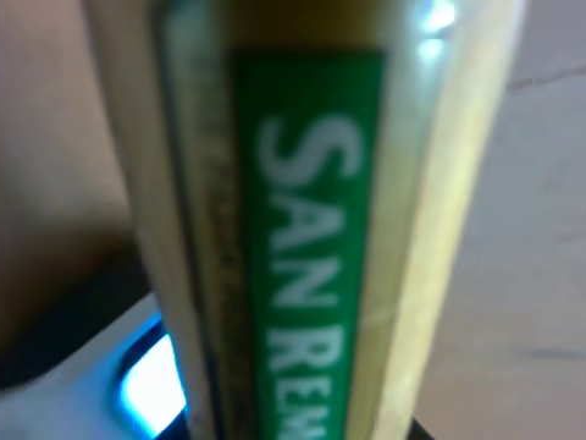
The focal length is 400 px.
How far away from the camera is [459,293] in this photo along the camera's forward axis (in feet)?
0.713

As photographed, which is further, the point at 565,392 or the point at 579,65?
the point at 565,392

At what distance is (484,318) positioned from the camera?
0.711ft

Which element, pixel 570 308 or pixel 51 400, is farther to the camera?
pixel 570 308

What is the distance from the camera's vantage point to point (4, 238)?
14.9 centimetres

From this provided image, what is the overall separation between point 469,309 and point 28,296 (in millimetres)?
212

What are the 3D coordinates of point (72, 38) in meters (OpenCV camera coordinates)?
(-0.100, -0.083, 0.179)

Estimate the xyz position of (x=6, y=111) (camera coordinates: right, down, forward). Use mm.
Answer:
(-112, -42, 153)

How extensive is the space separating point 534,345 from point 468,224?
3.02 inches

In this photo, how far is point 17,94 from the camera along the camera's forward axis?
0.157 m

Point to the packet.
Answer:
[310,220]

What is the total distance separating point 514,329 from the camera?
211 millimetres

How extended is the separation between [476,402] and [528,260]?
10.2cm

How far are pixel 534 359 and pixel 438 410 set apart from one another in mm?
72

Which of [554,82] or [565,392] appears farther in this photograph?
[565,392]

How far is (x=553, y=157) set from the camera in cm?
17.3

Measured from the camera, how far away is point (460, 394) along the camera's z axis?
9.53 inches

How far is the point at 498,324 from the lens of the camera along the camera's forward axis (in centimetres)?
21.4

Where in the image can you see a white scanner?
(133,381)
